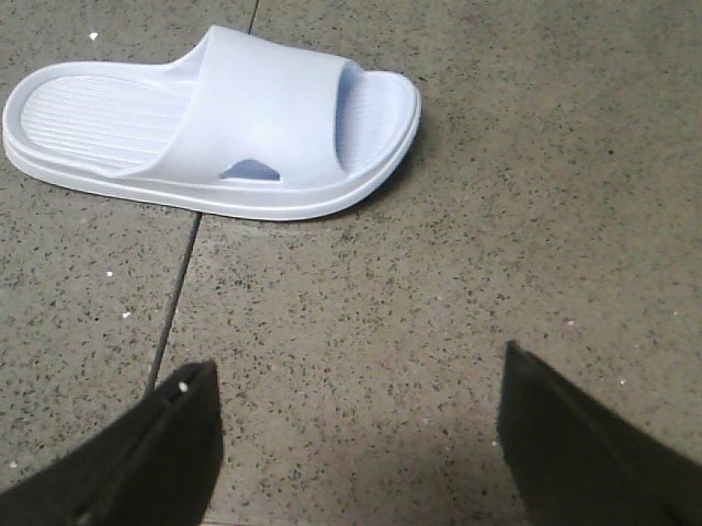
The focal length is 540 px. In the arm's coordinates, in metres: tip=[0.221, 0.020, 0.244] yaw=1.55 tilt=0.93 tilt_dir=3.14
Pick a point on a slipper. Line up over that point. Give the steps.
Slipper: pixel (252, 128)
Going straight down, the gripper lands at: (370, 499)
Error right in the image ≈ -0.053 m
Error up in the image ≈ 0.167 m
Image right, in the arm's axes = (cos(yaw), sin(yaw)) = (cos(1.55), sin(1.55)) = (0.021, 1.000)
Image up, in the arm's axes = (-sin(yaw), cos(yaw)) = (-1.000, 0.021)
Move = error right × image right + error up × image up = -0.053 × (0.021, 1.000) + 0.167 × (-1.000, 0.021) = (-0.168, -0.049) m
Target = tip + move = (0.221, 0.020) + (-0.168, -0.049) = (0.053, -0.029) m
Length of the move = √((-0.168)² + (-0.049)²) = 0.175 m
Lined up already (within 0.02 m)? 0.175 ≥ 0.02, so no
